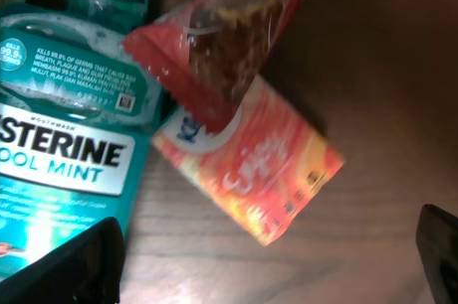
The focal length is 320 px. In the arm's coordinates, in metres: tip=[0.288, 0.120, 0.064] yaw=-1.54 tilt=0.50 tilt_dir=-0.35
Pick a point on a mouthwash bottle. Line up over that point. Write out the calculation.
Mouthwash bottle: pixel (55, 145)
Going straight down, the gripper lands at: (238, 206)
Gap right in the picture ~ -0.070 m
Gap up in the picture ~ 0.027 m
Picture right, in the arm's axes = (cos(yaw), sin(yaw)) = (cos(-1.54), sin(-1.54)) = (0.031, -1.000)
Picture up, in the arm's axes = (-sin(yaw), cos(yaw)) = (1.000, 0.031)
Move = gap right * picture right + gap up * picture up = -0.070 * (0.031, -1.000) + 0.027 * (1.000, 0.031) = (0.025, 0.071) m
New position = tip + move = (0.288, 0.120) + (0.025, 0.071) = (0.313, 0.191) m
Length of the move = sqrt(0.025**2 + 0.071**2) = 0.075 m
Lined up before the move (within 0.02 m)? 0.075 >= 0.02, so no
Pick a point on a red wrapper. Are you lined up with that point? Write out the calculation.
Red wrapper: pixel (214, 46)
Going straight down, the gripper lands at: (238, 206)
Gap right in the picture ~ -0.012 m
Gap up in the picture ~ 0.066 m
Picture right, in the arm's axes = (cos(yaw), sin(yaw)) = (cos(-1.54), sin(-1.54)) = (0.031, -1.000)
Picture up, in the arm's axes = (-sin(yaw), cos(yaw)) = (1.000, 0.031)
Move = gap right * picture right + gap up * picture up = -0.012 * (0.031, -1.000) + 0.066 * (1.000, 0.031) = (0.066, 0.014) m
New position = tip + move = (0.288, 0.120) + (0.066, 0.014) = (0.354, 0.134) m
Length of the move = sqrt(0.066**2 + 0.014**2) = 0.067 m
Lined up (within 0.02 m)? 0.067 >= 0.02, so no
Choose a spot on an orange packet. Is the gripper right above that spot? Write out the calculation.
Orange packet: pixel (255, 170)
Going straight down, the gripper lands at: (238, 206)
Gap right in the picture ~ 0.007 m
Gap up in the picture ~ 0.016 m
Picture right, in the arm's axes = (cos(yaw), sin(yaw)) = (cos(-1.54), sin(-1.54)) = (0.031, -1.000)
Picture up, in the arm's axes = (-sin(yaw), cos(yaw)) = (1.000, 0.031)
Move = gap right * picture right + gap up * picture up = 0.007 * (0.031, -1.000) + 0.016 * (1.000, 0.031) = (0.016, -0.007) m
New position = tip + move = (0.288, 0.120) + (0.016, -0.007) = (0.304, 0.113) m
Length of the move = sqrt(0.016**2 + (-0.007)**2) = 0.017 m
Lined up (within 0.02 m)? 0.017 < 0.02, so yes
